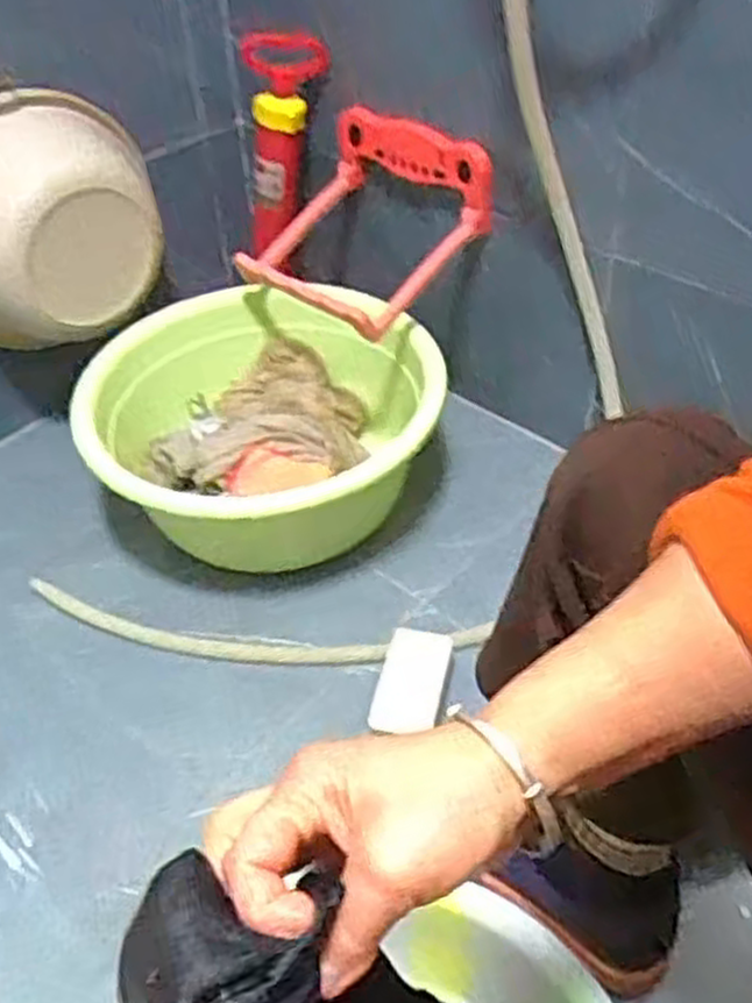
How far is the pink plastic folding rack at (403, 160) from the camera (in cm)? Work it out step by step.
Edges: (445, 132), (315, 307)
Actual span ≈ 24.2 cm
Apparent span = √((445 − 315)² + (307 − 132)²) = 218 px
Focal length ≈ 910 px
Distance = focal length × actual span ÷ apparent span = 910 × 24.2 ÷ 218 = 101.0 cm
